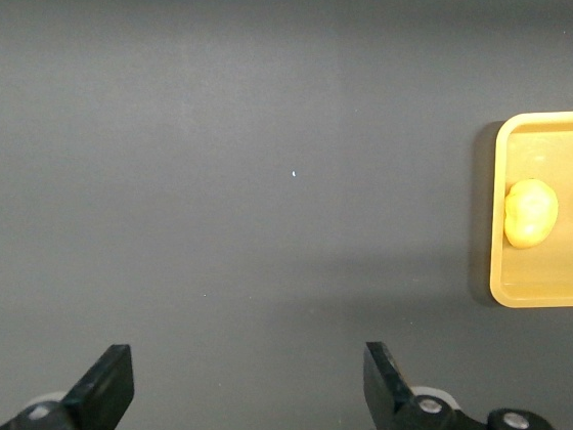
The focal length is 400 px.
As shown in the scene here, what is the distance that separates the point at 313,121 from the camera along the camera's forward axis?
548 millimetres

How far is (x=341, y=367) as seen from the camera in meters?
0.60

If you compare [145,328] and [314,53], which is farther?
[145,328]

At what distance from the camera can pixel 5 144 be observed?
21.74 inches

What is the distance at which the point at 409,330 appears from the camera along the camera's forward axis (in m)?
0.59

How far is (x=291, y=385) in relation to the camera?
600 mm

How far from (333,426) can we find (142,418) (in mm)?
298

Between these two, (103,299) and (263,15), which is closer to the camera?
(263,15)

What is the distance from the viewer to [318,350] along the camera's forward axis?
0.59 metres

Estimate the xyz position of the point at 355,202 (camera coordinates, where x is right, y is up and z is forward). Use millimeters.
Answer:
(97, 18, 563)

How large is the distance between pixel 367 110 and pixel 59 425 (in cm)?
51.8

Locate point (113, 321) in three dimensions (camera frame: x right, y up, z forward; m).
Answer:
(-0.263, -0.162, 0.588)

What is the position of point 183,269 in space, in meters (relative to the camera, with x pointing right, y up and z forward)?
(-0.151, -0.080, 0.577)

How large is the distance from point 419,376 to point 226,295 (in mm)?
314

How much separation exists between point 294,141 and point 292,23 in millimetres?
157

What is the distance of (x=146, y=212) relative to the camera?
565mm

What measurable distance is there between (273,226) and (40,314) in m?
0.38

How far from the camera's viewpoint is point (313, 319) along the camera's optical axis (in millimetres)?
586

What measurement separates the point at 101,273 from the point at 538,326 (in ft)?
2.13

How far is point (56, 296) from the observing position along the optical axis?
0.58 m

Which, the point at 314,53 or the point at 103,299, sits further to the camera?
the point at 103,299
